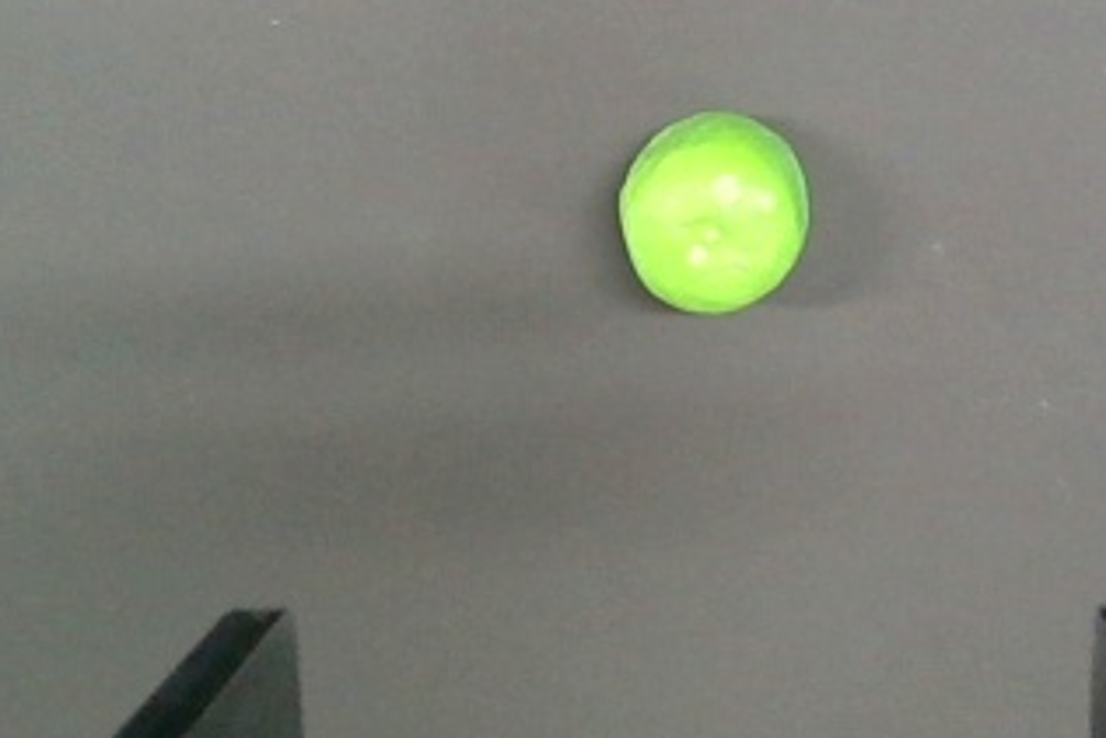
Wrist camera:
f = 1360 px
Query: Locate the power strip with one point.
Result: This photo doesn't show any power strip.
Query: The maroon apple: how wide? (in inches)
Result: This photo doesn't show any maroon apple.
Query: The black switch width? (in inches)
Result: I can't tell, because I don't see any black switch.
